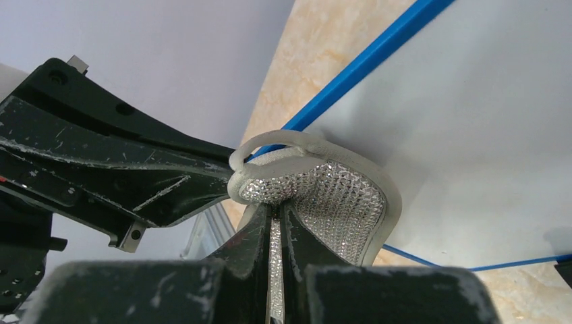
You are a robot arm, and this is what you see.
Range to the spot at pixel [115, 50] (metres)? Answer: about 0.447 metres
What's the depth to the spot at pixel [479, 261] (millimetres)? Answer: about 222 millimetres
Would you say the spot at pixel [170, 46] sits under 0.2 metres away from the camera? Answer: no
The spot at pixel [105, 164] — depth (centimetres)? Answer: about 13.8 centimetres
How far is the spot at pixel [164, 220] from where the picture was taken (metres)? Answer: about 0.181 metres
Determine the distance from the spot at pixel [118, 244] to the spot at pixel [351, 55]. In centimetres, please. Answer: about 32.7 centimetres
